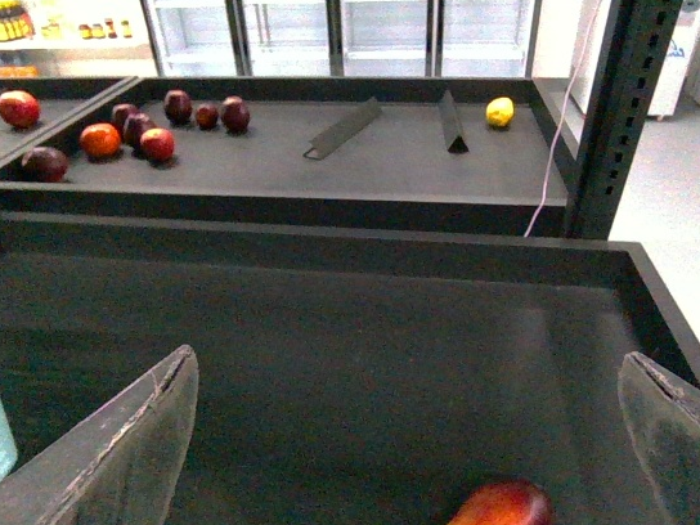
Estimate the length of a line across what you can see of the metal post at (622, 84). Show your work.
Physical size ~ 7.4 cm
Edge pixels: (595, 76), (652, 93)
Apparent size = sqrt((652 - 595)**2 + (93 - 76)**2) = 59 px
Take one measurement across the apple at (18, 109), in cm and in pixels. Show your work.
Physical size ~ 10.1 cm
Edge pixels: (18, 90), (18, 128)
Apparent size = 128 - 90 = 38 px
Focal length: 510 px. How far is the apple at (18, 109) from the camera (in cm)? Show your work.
Distance = focal length * physical size / apparent size = 510 * 10.1 / 38 = 135.6 cm
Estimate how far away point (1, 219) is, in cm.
86.1
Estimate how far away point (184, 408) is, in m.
0.09
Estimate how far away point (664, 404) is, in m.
0.09
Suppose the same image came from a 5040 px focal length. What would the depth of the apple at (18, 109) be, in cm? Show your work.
Distance = focal length * physical size / apparent size = 5040 * 10.1 / 38 = 1339.6 cm
